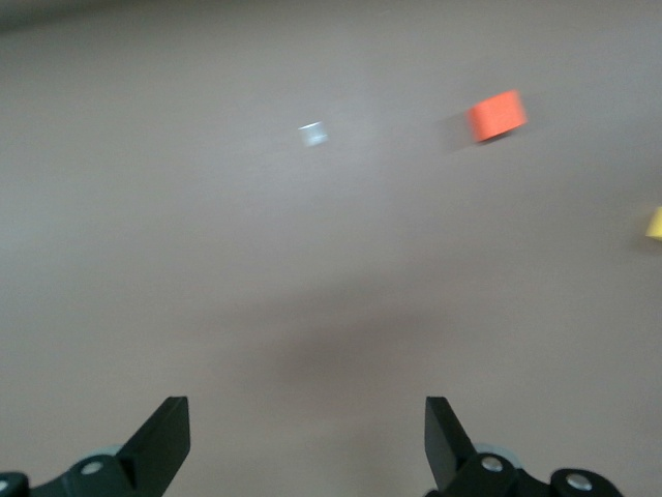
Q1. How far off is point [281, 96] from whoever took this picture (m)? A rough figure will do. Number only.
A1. 0.58

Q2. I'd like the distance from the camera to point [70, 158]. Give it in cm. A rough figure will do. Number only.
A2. 59

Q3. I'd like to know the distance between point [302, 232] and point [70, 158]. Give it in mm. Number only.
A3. 362

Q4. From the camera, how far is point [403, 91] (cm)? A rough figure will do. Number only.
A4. 58

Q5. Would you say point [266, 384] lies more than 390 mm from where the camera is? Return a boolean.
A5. true

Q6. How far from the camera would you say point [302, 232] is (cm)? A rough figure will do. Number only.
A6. 61

